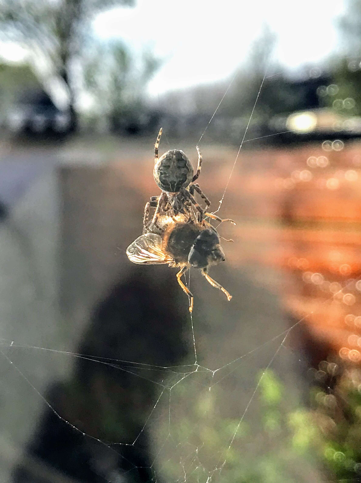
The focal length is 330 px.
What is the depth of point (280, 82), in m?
0.08
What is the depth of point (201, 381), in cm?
8.2
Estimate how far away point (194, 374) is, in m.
0.08
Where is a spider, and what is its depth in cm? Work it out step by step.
Pixel: (176, 185)
Edge pixels: (161, 127), (179, 212)
Apparent size = √((179 - 161)² + (212 - 127)²) = 87 px
Actual size ≈ 1.5 cm
Distance = focal length · actual size / apparent size = 330 · 1.5 / 87 = 5.7 cm
